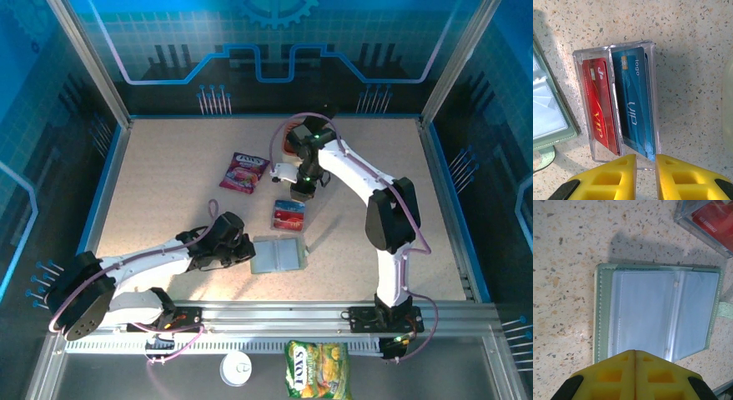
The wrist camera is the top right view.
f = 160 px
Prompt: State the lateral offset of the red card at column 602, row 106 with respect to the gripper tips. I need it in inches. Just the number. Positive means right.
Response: -1.6

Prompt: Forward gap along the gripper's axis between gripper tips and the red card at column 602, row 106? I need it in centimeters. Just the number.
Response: 6.4

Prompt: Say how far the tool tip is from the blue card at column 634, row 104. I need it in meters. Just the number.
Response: 0.052

